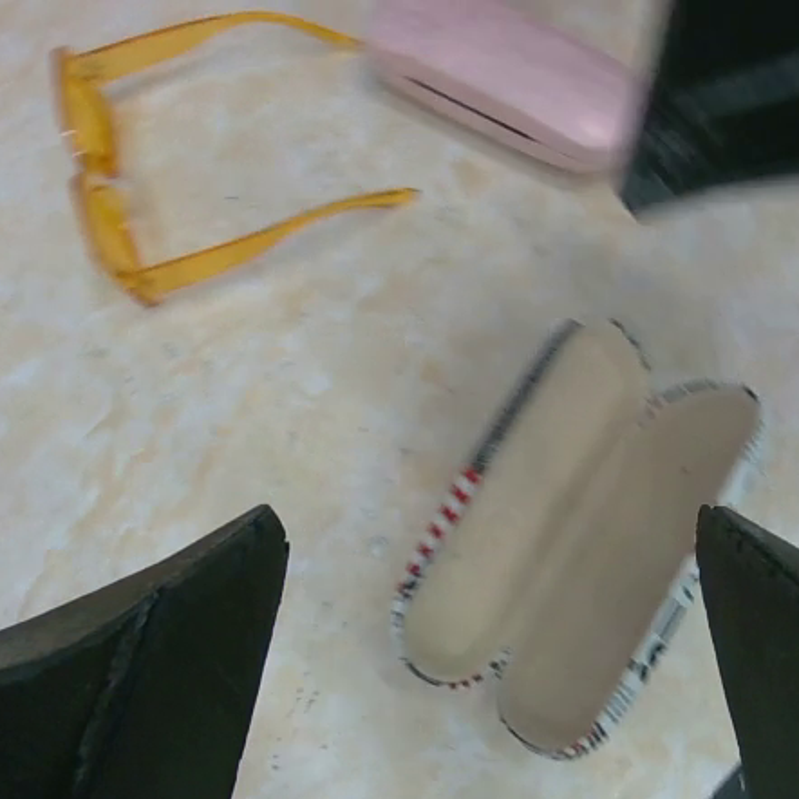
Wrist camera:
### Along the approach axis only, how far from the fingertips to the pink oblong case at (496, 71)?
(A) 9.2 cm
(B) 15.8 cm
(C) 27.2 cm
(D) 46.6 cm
C

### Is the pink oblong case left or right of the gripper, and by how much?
0.1 cm to the right

